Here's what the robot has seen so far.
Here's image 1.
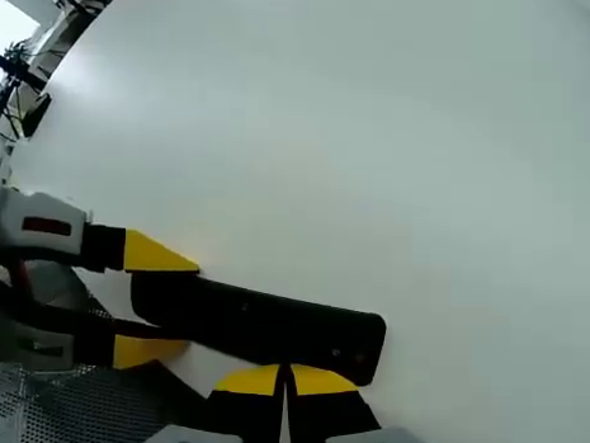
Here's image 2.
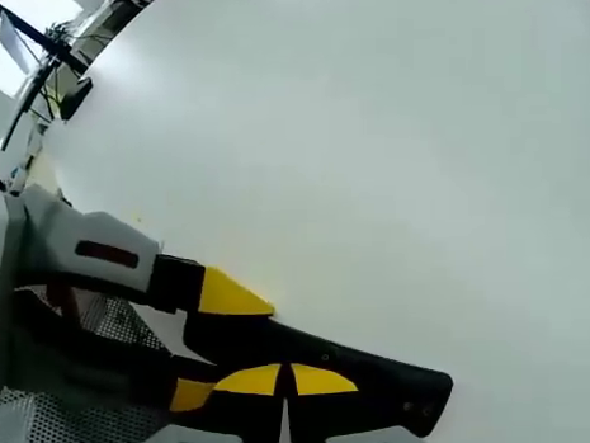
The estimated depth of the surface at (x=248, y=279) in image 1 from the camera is 14.8 centimetres.
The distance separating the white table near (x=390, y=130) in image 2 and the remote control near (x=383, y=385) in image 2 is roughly 14.7 centimetres.
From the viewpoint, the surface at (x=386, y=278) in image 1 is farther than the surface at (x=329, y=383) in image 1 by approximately 4.7 centimetres.
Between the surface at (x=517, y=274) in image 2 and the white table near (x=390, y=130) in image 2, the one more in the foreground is the surface at (x=517, y=274) in image 2.
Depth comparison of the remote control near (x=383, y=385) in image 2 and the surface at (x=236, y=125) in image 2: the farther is the surface at (x=236, y=125) in image 2.
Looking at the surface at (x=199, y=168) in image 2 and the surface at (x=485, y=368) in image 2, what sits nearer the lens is the surface at (x=485, y=368) in image 2.
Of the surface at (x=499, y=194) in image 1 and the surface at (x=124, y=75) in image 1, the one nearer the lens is the surface at (x=499, y=194) in image 1.
